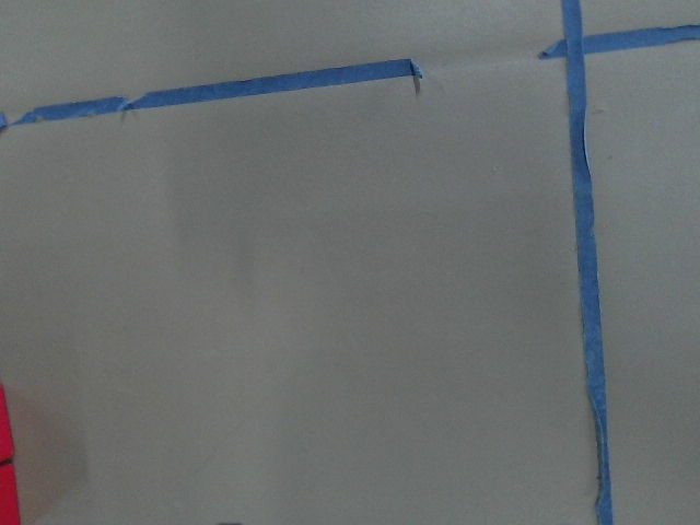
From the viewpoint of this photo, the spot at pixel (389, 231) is 300 mm away.
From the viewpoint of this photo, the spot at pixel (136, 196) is 324 mm away.
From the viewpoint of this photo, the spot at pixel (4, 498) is 329 mm away.
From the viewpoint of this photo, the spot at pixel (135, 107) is 323 mm away.
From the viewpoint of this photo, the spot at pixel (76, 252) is 330 mm away.
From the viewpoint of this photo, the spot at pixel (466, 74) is 293 mm away.
